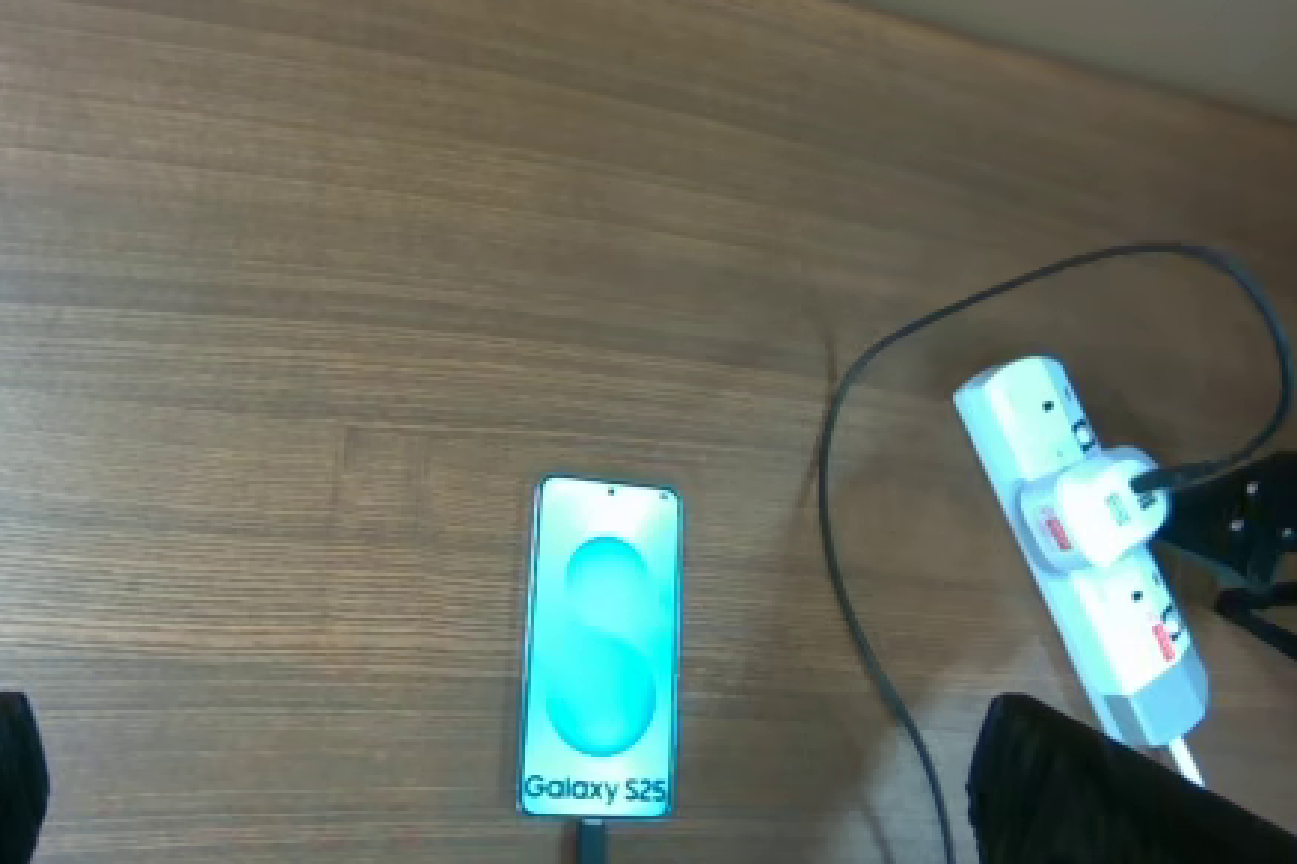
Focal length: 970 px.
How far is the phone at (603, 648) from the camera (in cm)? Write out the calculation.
Real size ≈ 14.4 cm
Endpoints: (595, 818), (612, 483)
Apparent size = √((612 - 595)² + (818 - 483)²) = 335 px
Depth = focal length · real size / apparent size = 970 · 14.4 / 335 = 41.7 cm
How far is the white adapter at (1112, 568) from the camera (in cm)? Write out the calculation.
Real size ≈ 20.9 cm
Endpoints: (1018, 360), (1187, 733)
Apparent size = √((1187 - 1018)² + (733 - 360)²) = 409 px
Depth = focal length · real size / apparent size = 970 · 20.9 / 409 = 49.6 cm
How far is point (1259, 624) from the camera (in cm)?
51.2
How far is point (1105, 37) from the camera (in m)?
0.60
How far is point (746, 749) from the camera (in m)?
0.44
